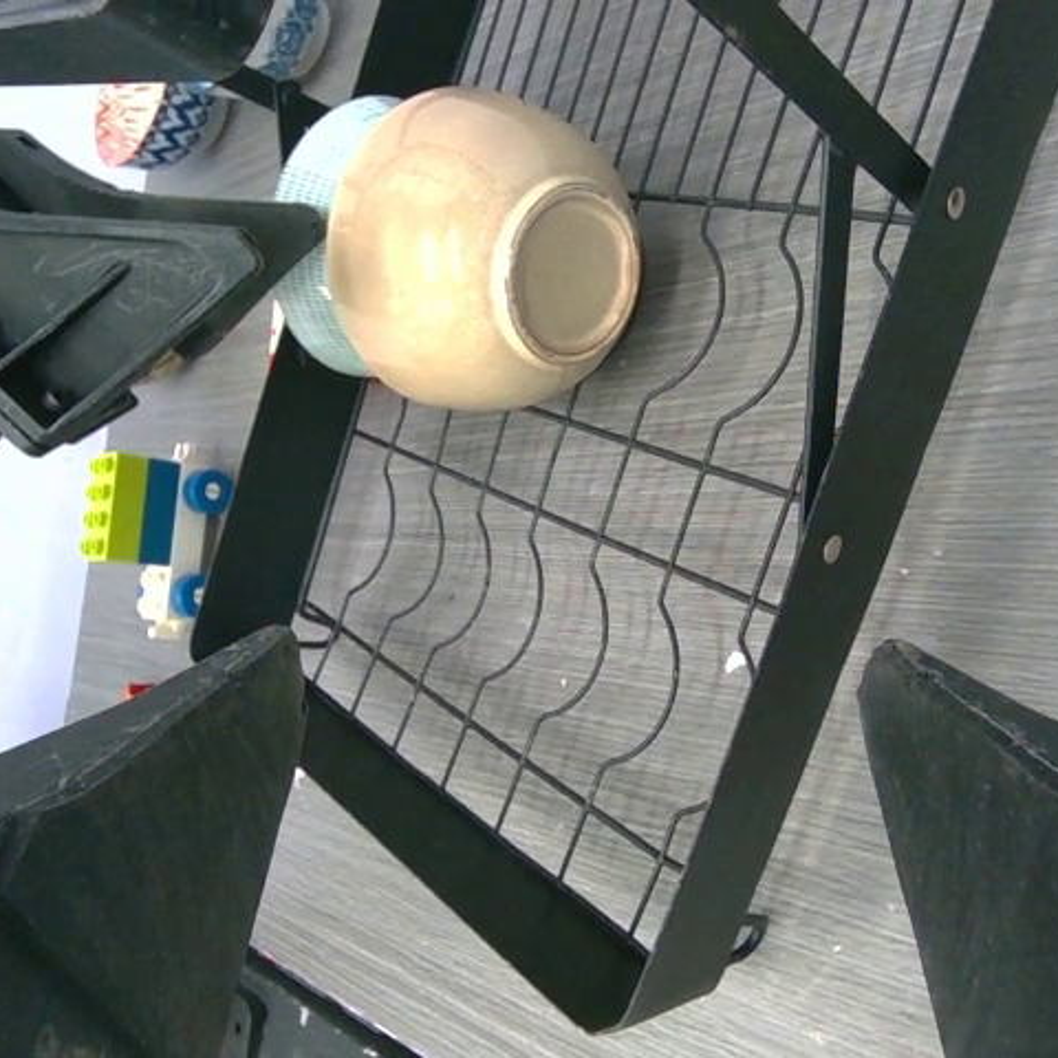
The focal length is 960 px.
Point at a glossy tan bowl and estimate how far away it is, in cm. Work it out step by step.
Pixel: (483, 265)
Edges: (482, 91), (482, 408)
Span in pixels = 408 - 91 = 317 px
Physical span ≈ 10.3 cm
Distance = focal length × physical span / span in pixels = 960 × 10.3 / 317 = 31.2 cm
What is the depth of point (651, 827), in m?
0.35
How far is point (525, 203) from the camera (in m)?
0.29
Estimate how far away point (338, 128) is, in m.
0.33
